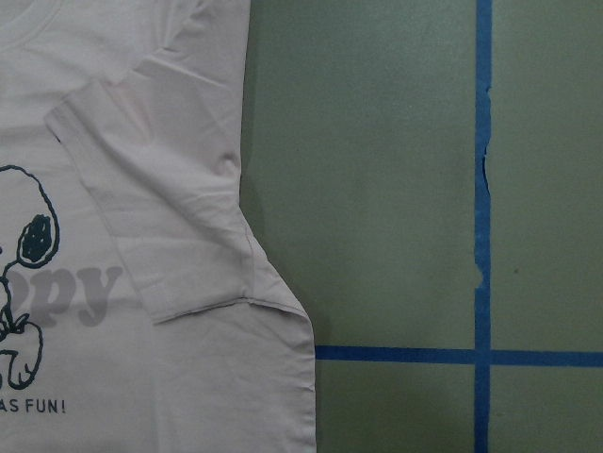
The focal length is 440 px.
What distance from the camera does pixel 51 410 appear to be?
1.071ft

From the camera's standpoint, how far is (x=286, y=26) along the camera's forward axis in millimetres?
304

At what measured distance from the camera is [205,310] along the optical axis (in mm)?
312

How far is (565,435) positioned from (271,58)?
320 millimetres

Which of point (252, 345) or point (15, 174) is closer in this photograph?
point (252, 345)

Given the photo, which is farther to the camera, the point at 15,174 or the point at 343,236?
the point at 15,174

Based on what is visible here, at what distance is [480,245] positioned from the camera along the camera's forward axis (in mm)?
289

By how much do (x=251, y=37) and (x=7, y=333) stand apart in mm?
287

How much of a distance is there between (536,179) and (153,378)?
0.299 meters

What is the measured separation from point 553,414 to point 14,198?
41.1 cm

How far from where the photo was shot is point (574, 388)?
0.283m

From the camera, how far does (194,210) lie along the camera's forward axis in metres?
0.312

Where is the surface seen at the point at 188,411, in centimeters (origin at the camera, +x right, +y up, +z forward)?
(-8.2, -13.4, 31.4)

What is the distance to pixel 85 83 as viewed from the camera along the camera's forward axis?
1.056 ft

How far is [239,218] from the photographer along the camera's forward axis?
30.9cm

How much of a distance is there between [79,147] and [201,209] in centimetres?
10.4

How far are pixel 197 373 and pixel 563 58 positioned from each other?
0.327m

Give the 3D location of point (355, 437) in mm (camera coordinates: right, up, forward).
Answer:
(36, -146, 300)

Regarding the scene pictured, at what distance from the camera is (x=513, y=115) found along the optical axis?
0.936 feet

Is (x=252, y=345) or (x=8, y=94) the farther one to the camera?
(x=8, y=94)

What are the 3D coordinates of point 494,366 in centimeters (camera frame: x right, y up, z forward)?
(12.7, -9.4, 28.8)
